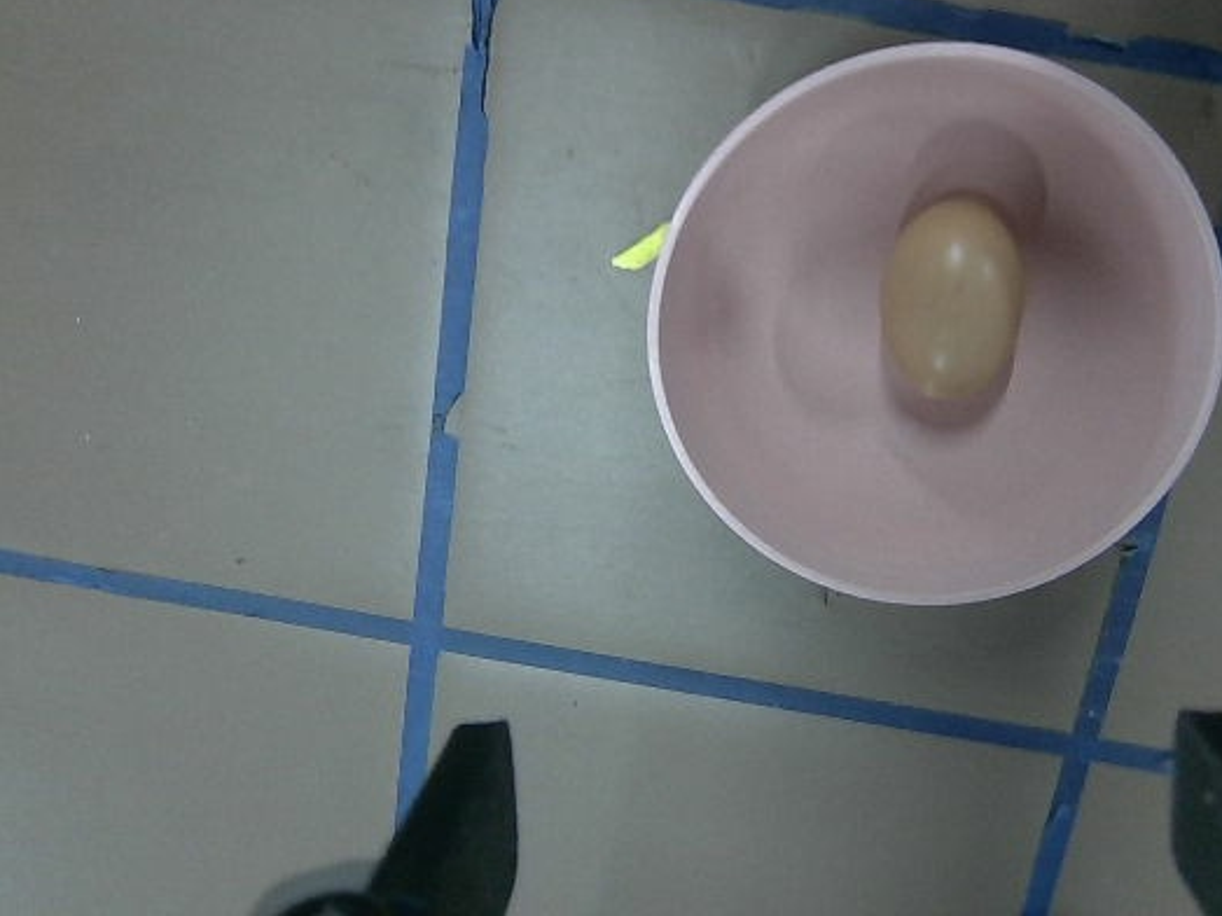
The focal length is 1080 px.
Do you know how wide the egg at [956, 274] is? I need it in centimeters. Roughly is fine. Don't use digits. Four centimetres.
